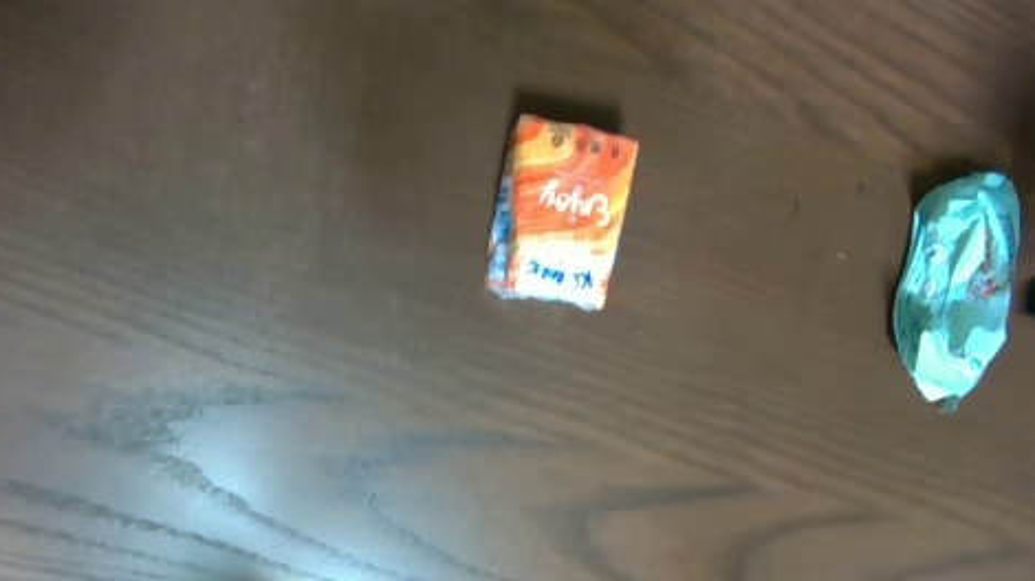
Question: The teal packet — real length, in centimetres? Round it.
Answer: about 12cm

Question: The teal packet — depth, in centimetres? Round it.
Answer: about 35cm

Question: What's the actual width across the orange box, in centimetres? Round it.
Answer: about 5cm

